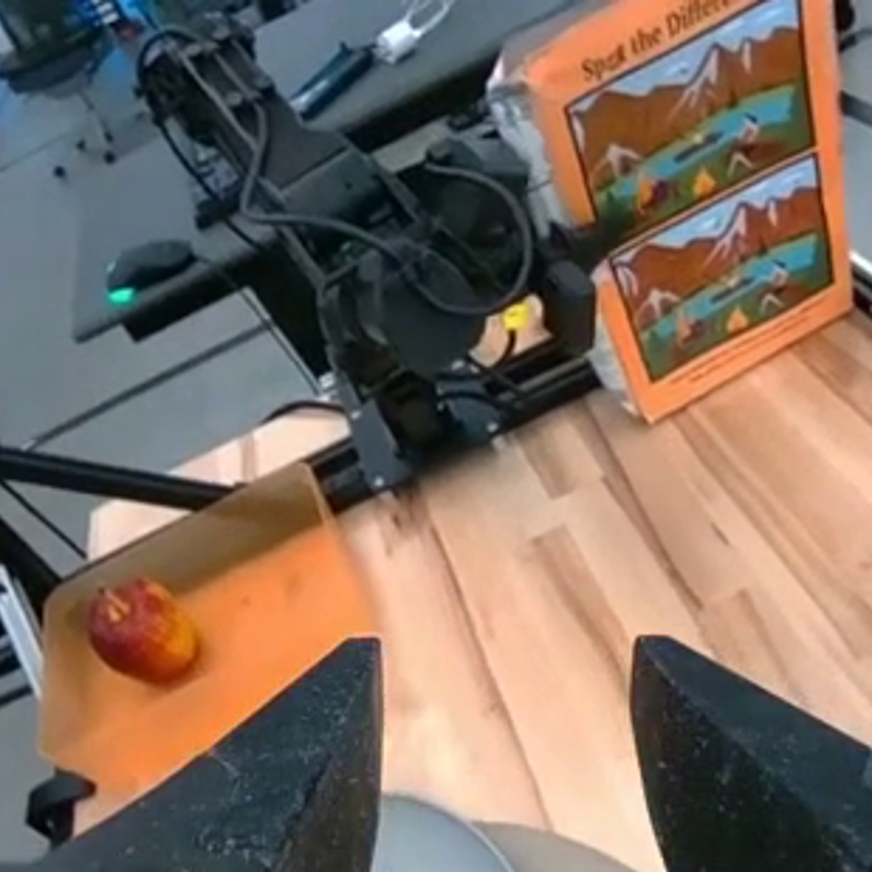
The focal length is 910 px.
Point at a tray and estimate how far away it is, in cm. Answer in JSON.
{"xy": [252, 562], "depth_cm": 80.3}
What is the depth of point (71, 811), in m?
0.693
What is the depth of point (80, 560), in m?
0.909
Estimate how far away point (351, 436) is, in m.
0.857
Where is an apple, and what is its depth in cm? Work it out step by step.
Location: (139, 625)
Edge pixels: (100, 590), (182, 672)
Apparent size = √((182 − 100)² + (672 − 590)²) = 116 px
Real size ≈ 9.0 cm
Depth = focal length × real size ÷ apparent size = 910 × 9.0 ÷ 116 = 70.6 cm
